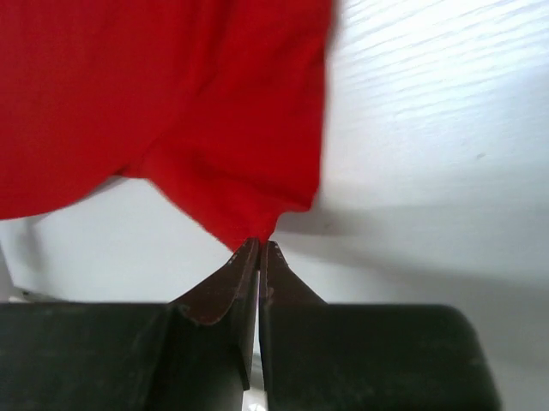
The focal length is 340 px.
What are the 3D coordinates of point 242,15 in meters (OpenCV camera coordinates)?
(-0.018, -0.108, 0.185)

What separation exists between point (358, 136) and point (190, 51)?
0.398ft

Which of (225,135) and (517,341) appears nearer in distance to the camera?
(517,341)

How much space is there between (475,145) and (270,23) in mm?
118

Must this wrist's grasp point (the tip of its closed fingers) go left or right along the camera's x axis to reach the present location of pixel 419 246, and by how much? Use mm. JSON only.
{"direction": "right", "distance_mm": 80}

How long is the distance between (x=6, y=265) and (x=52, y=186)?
18.16 inches

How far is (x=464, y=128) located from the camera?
0.146 metres

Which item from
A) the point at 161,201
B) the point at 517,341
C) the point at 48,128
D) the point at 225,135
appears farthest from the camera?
the point at 48,128

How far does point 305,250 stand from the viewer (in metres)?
0.215

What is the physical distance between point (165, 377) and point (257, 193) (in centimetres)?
17.8

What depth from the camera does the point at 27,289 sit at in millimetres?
647

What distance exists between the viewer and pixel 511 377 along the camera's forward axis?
15.9 centimetres

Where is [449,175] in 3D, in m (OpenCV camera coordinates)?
(0.081, -0.016, 0.154)

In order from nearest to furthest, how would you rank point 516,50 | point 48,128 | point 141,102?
point 516,50 → point 141,102 → point 48,128

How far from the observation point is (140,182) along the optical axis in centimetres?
31.1

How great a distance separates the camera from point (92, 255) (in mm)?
418

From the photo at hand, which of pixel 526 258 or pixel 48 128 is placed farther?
pixel 48 128

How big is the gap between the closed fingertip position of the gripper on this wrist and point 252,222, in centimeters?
6.8

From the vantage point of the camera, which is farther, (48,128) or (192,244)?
(48,128)

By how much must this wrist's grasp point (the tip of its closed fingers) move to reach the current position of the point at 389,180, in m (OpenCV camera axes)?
(0.065, -0.032, 0.022)

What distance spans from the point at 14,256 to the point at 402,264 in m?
0.745

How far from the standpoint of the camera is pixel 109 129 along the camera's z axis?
289mm

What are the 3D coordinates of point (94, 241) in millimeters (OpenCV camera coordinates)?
(-218, 38, 404)

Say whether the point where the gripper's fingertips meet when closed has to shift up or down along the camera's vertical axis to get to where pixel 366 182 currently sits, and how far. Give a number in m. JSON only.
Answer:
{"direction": "up", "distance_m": 0.031}

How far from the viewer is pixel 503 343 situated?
0.158 metres

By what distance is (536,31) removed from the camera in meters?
0.124

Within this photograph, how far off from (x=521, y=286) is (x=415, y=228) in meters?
0.051
